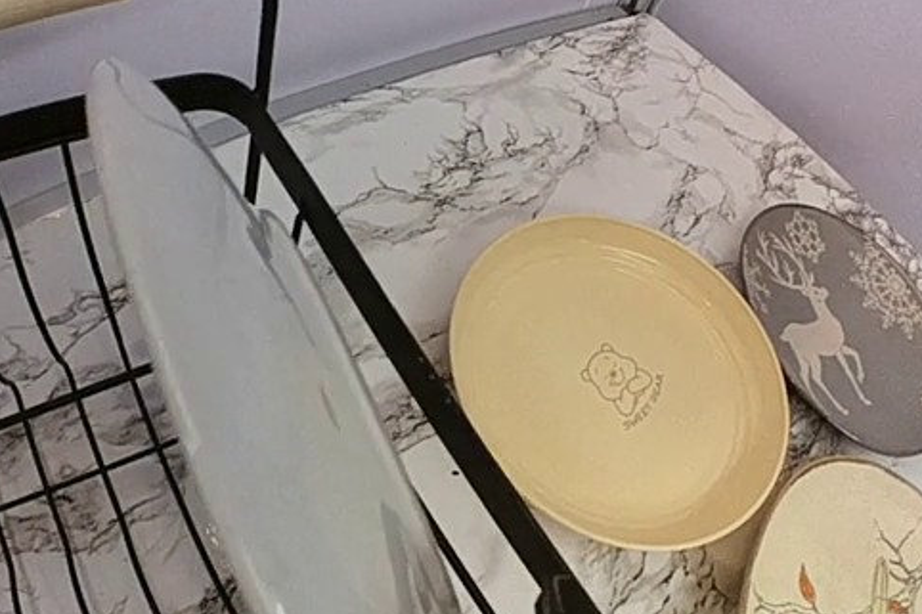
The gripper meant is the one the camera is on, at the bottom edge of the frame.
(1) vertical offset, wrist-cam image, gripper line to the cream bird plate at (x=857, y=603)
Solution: down: 19.6 cm
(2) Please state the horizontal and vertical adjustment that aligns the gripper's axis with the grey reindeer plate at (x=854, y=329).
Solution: right: 29.4 cm / down: 12.0 cm
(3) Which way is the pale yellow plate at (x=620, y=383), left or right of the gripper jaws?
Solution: right
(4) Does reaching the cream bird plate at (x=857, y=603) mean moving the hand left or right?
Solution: right
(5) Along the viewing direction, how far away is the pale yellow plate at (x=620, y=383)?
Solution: 34.1 cm
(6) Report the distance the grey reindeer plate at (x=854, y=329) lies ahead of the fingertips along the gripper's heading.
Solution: 29.7 cm
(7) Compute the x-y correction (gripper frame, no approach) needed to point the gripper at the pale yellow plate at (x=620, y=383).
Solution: right: 9.0 cm / down: 10.8 cm
